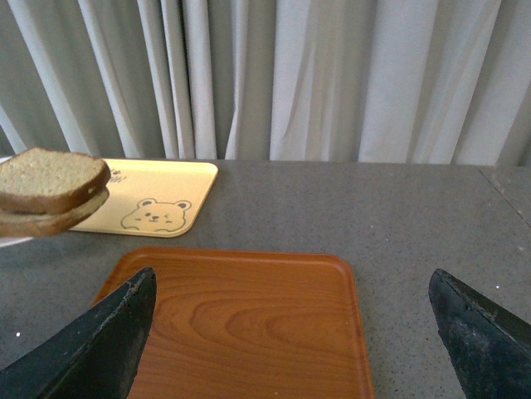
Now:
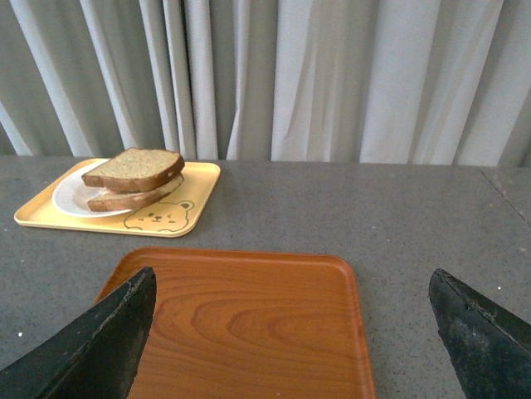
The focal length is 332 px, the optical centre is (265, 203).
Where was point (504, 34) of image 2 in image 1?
[502, 33]
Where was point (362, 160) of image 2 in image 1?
[360, 160]
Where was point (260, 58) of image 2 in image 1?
[258, 58]
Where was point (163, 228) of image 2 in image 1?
[160, 228]
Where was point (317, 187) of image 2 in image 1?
[316, 186]
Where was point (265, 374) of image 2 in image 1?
[263, 373]
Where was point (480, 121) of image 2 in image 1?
[479, 120]
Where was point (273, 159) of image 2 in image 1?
[272, 158]
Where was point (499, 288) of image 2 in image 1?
[498, 286]
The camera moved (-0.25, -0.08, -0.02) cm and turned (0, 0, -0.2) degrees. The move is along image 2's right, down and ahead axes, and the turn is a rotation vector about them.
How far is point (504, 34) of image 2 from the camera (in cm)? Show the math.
In image 1: (502, 33)
Lens distortion: small
With the camera's turn undone = (502, 33) rotated by (0, 0, 0.2) degrees = (503, 34)
Disparity in x = 503 - 504 = -1 px, too small to triangulate
Depth ≈ 53.2 cm
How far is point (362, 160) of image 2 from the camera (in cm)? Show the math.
In image 1: (360, 160)
Lens distortion: small
With the camera's turn undone = (360, 160) rotated by (0, 0, 0.2) degrees = (360, 160)
Disparity in x = 360 - 362 = -2 px, too small to triangulate
Depth ≈ 68.5 cm
